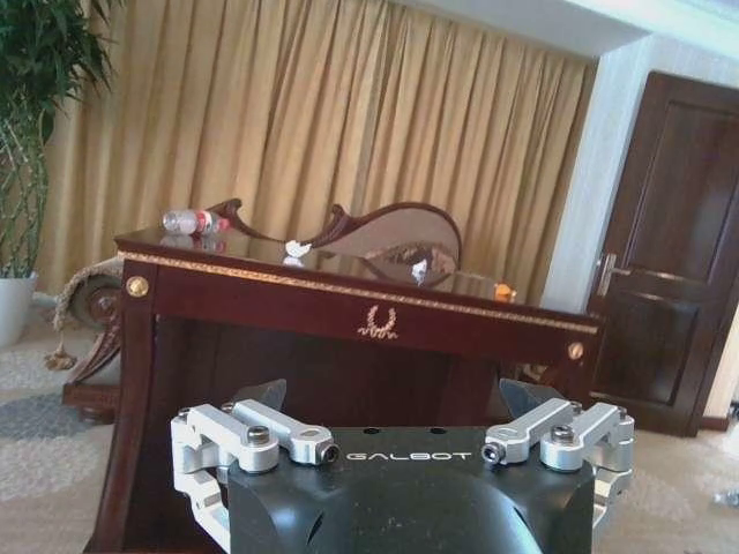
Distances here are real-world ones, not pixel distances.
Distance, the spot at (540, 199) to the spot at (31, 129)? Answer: 3.22m.
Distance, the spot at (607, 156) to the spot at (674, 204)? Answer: 0.46m.
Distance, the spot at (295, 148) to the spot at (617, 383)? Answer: 2.49m.
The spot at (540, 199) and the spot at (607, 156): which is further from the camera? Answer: The spot at (540, 199).
